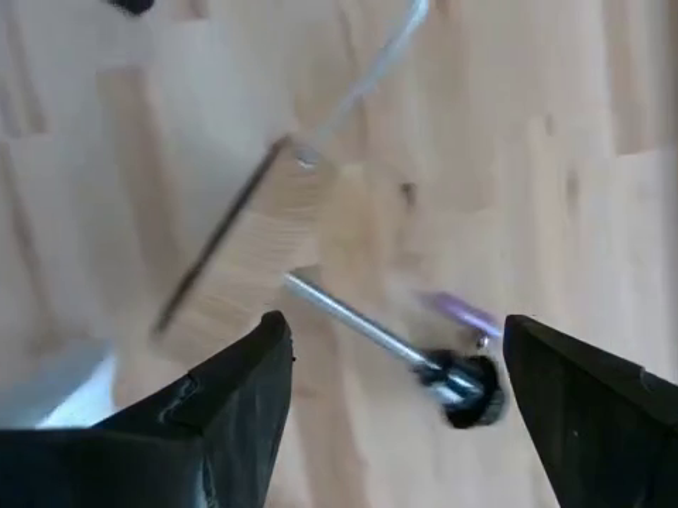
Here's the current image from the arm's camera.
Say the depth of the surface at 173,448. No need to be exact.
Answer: approximately 0.05 meters
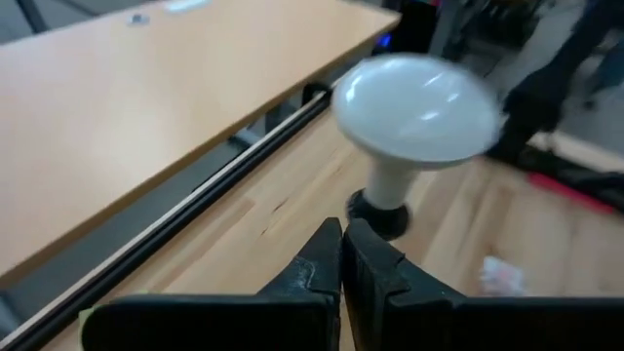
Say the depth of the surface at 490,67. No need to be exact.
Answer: approximately 2.65 meters
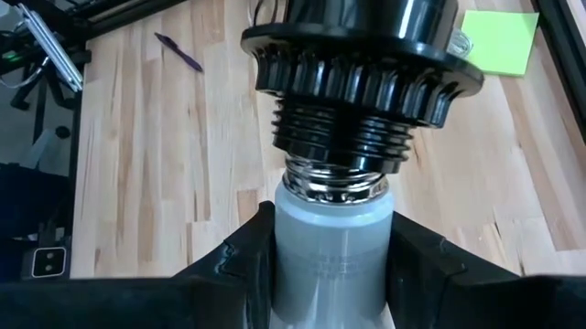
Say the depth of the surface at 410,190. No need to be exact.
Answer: approximately 0.35 meters
